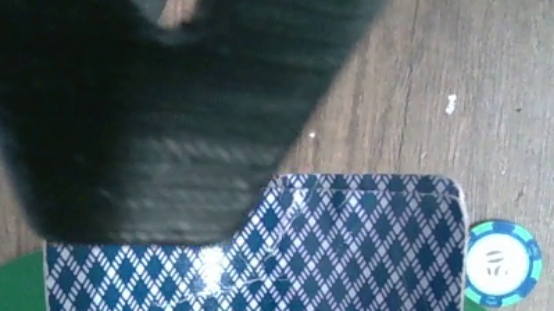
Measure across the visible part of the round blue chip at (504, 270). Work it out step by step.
Physical size ≈ 3.9 cm
Endpoints: (504, 221), (504, 306)
Apparent size = 306 - 221 = 85 px
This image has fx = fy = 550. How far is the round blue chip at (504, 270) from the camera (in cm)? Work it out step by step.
Distance from the camera = focal length · physical size / apparent size = 550 · 3.9 / 85 = 25.2 cm
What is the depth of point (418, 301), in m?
0.065
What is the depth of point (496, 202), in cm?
24.7
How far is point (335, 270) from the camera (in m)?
0.067
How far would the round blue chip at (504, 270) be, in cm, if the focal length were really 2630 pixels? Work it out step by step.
Distance from the camera = focal length · physical size / apparent size = 2630 · 3.9 / 85 = 120.7 cm
